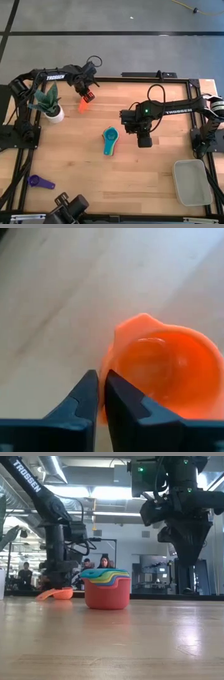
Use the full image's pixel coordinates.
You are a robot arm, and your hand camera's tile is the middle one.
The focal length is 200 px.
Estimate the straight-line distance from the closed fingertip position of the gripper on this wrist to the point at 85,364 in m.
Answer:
0.021

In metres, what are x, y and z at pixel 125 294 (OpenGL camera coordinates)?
(0.008, 0.027, -0.124)

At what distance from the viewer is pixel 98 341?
12.7 cm

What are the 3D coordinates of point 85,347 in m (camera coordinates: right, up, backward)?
(-0.017, -0.005, -0.126)

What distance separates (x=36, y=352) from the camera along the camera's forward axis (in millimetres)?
123

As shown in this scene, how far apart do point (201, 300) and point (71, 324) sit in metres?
0.079

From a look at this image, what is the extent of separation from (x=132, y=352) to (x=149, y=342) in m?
0.012

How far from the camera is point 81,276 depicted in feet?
0.393

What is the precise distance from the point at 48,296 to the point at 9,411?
0.269 feet

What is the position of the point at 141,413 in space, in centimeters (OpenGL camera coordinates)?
(0.9, -2.3, -6.4)

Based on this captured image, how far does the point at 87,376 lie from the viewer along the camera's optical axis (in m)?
0.094

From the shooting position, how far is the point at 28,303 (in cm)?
11.9

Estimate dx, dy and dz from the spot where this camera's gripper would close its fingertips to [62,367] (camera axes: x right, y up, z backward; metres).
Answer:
(-0.024, 0.002, -0.017)

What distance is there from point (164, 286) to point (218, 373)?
59 millimetres

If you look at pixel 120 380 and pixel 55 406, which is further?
pixel 55 406

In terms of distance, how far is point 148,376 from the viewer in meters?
0.133

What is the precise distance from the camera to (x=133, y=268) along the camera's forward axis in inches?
4.81

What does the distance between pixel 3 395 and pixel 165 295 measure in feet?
0.399

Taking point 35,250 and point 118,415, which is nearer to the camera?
point 118,415

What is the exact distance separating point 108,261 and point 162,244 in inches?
1.27

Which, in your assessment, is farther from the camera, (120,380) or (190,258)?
(190,258)

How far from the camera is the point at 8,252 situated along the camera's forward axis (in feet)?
0.372

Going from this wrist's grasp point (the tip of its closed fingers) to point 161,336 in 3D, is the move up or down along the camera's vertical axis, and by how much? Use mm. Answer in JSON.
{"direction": "up", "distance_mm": 23}

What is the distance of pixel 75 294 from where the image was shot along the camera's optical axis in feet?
0.397

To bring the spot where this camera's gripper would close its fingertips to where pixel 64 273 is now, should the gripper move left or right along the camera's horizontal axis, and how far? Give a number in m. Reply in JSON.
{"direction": "left", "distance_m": 0.021}
